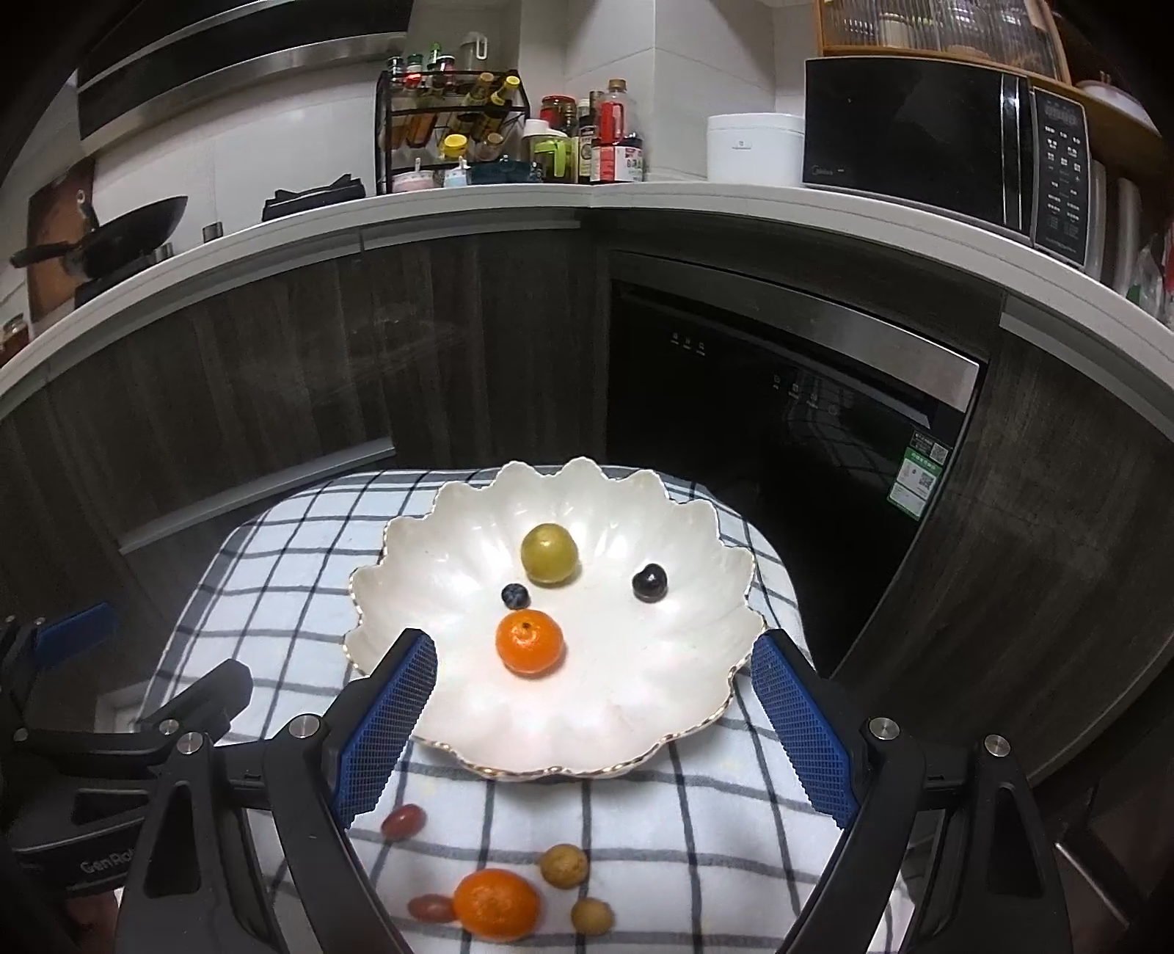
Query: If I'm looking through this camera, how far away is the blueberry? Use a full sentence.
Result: The z-distance from the camera to the blueberry is 35.1 centimetres.
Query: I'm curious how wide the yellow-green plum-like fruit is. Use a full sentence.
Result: The yellow-green plum-like fruit measures 4.8 centimetres across.
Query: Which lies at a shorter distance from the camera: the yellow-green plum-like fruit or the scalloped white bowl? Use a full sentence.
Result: Between the yellow-green plum-like fruit and the scalloped white bowl, the lens is nearest to the scalloped white bowl.
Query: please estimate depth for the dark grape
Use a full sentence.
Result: Along the camera's viewing axis, the dark grape is 35.4 centimetres out.
